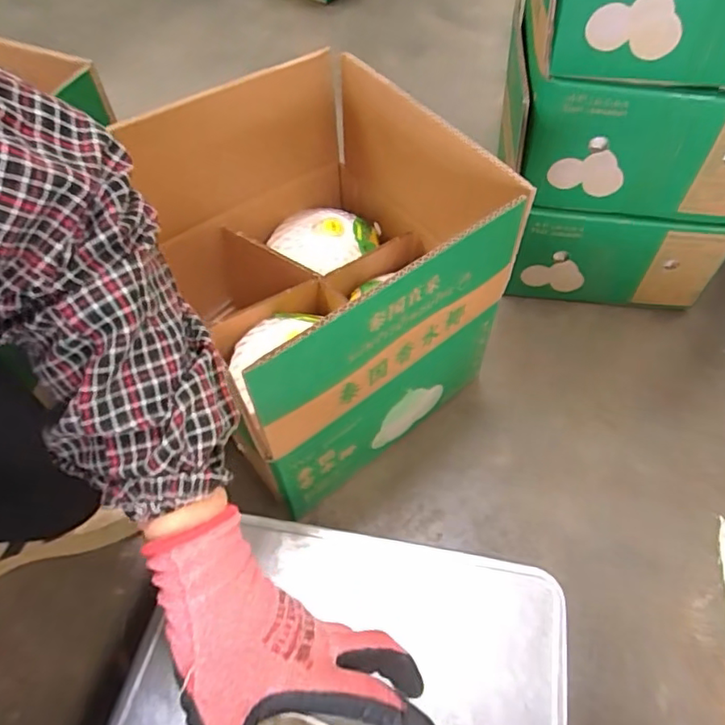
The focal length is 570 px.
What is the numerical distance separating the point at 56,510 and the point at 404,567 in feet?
0.917

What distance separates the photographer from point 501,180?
47.1cm

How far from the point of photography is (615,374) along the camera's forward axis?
0.696 m

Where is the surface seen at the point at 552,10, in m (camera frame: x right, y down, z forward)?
(0.163, -0.303, 0.452)

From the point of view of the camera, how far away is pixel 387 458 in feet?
2.135

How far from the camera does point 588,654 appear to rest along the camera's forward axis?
1.796 feet

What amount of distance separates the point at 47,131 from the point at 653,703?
0.630 metres

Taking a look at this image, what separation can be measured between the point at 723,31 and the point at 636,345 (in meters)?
0.389

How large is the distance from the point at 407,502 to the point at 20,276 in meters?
0.444

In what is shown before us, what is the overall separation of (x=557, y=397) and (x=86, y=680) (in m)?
0.538

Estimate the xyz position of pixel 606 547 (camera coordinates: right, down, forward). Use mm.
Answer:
(255, 191, 588)

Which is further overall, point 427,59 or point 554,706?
point 427,59

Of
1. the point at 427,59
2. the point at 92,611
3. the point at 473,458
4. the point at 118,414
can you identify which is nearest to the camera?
the point at 118,414

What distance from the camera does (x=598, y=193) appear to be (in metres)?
0.599

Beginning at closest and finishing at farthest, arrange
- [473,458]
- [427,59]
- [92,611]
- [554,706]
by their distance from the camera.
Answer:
[554,706] → [92,611] → [473,458] → [427,59]

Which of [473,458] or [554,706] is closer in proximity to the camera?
[554,706]

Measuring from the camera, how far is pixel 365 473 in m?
0.641

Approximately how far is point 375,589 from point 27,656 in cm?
31.1

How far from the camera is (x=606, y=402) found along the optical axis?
2.221 feet

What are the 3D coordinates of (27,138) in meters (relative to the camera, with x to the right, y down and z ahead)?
(-0.148, -0.102, 0.271)

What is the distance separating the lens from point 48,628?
1.899ft

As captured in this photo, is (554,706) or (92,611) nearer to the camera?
(554,706)

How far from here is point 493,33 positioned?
1145mm
